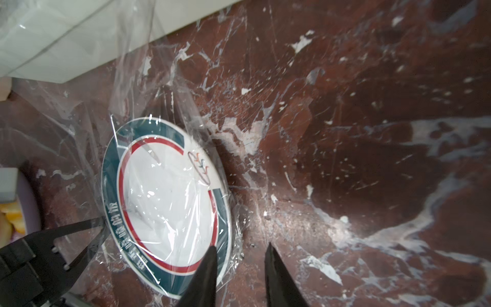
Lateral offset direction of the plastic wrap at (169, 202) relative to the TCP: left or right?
Left
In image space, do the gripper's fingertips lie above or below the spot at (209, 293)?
Above
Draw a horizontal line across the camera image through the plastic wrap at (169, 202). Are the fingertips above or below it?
Below
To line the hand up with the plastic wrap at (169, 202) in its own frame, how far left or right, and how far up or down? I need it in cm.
Left by 7.8 cm, then down by 3.9 cm
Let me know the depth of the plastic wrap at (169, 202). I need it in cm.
18.8 cm
